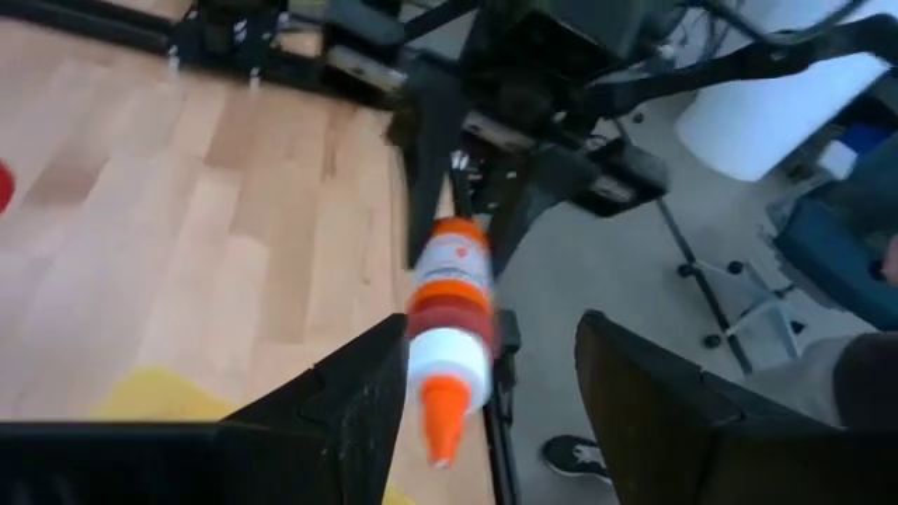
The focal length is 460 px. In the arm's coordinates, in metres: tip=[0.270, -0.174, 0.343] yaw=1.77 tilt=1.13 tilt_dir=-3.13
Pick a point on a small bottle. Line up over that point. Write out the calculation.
Small bottle: pixel (451, 328)
Spot straight below the gripper: (447, 393)
Gap right in the image ≈ 0.002 m
Gap up in the image ≈ 0.024 m
Image right, in the arm's axes = (cos(yaw), sin(yaw)) = (cos(1.77), sin(1.77)) = (-0.198, 0.980)
Image up, in the arm's axes = (-sin(yaw), cos(yaw)) = (-0.980, -0.198)
Move = gap right × image right + gap up × image up = 0.002 × (-0.198, 0.980) + 0.024 × (-0.980, -0.198) = (-0.024, -0.003) m
Target = tip + move = (0.270, -0.174) + (-0.024, -0.003) = (0.246, -0.177) m
Length of the move = √((-0.024)² + (-0.003)²) = 0.024 m
Lined up before moving (within 0.02 m)? 0.024 ≥ 0.02, so no
